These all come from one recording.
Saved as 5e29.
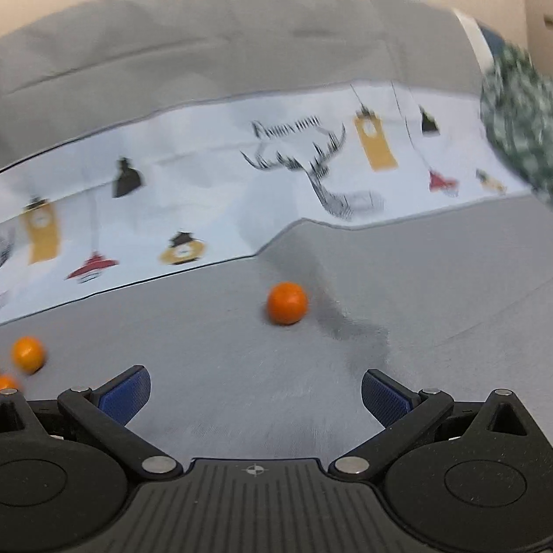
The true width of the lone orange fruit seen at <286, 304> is 0.039 metres.
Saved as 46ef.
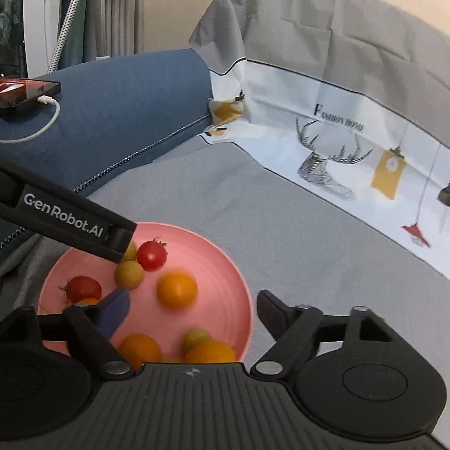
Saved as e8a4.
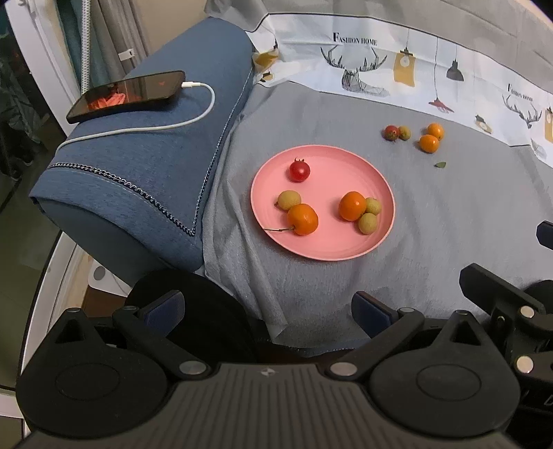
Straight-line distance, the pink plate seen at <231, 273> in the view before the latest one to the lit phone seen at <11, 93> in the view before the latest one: 0.316 metres.
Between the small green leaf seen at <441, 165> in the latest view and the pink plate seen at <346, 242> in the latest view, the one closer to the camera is the pink plate.
